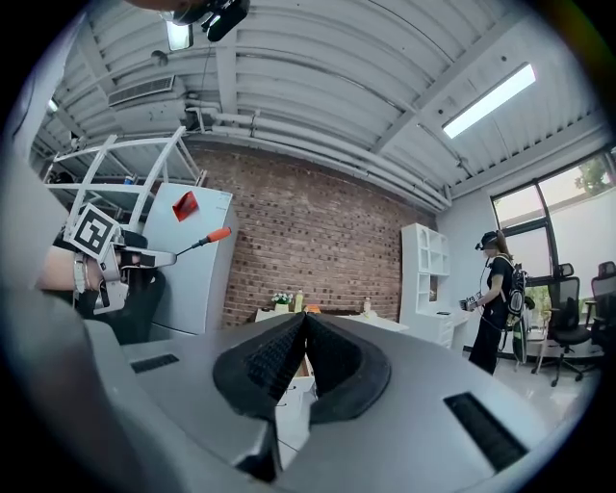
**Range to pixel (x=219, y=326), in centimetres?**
About 101 centimeters.

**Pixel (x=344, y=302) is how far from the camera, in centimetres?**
About 153 centimeters.

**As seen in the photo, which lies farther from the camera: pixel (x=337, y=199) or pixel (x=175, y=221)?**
Pixel (x=337, y=199).

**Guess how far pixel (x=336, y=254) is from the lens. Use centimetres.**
About 160 centimeters.

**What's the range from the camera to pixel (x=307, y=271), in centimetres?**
About 148 centimeters.

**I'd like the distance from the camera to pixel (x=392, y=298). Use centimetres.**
About 173 centimeters.

